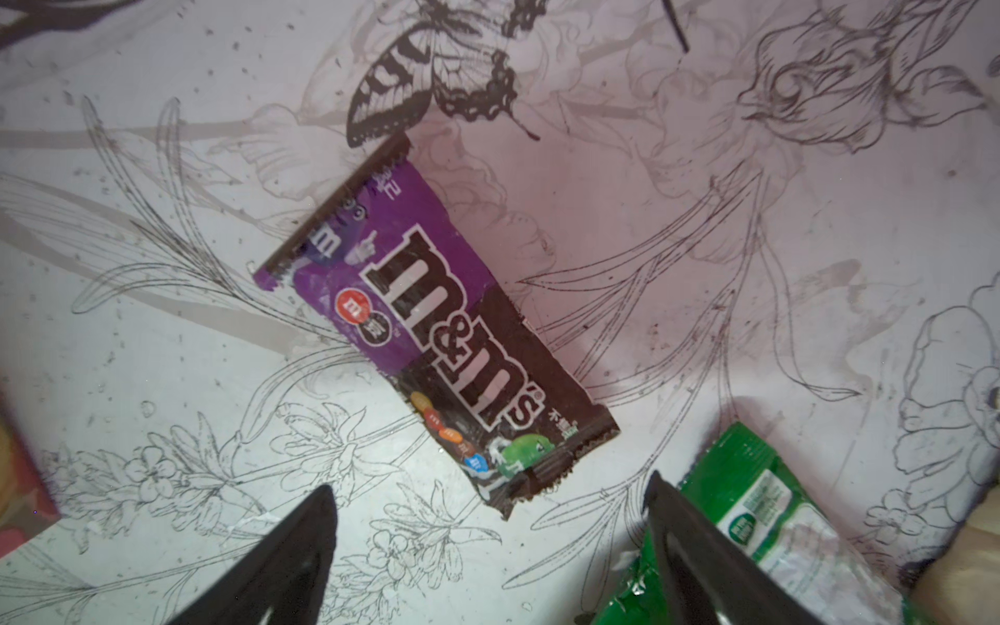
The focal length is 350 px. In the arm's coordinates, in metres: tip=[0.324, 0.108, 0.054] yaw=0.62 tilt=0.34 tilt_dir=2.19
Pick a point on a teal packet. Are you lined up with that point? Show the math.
Teal packet: pixel (741, 485)
Where the gripper would land: (493, 455)
Error right in the image: about 0.091 m
Error up in the image: about -0.015 m
Image right, in the arm's axes = (cos(yaw), sin(yaw)) = (cos(0.62), sin(0.62)) = (0.814, 0.581)
Image up, in the arm's axes = (-sin(yaw), cos(yaw)) = (-0.581, 0.814)
Move = error right * image right + error up * image up = 0.091 * (0.814, 0.581) + (-0.015) * (-0.581, 0.814) = (0.083, 0.041) m
Target = tip + move = (0.324, 0.108) + (0.083, 0.041) = (0.407, 0.149) m
Length of the move = sqrt(0.083^2 + 0.041^2) = 0.093 m
Lined up (within 0.02 m)? 0.093 >= 0.02, so no
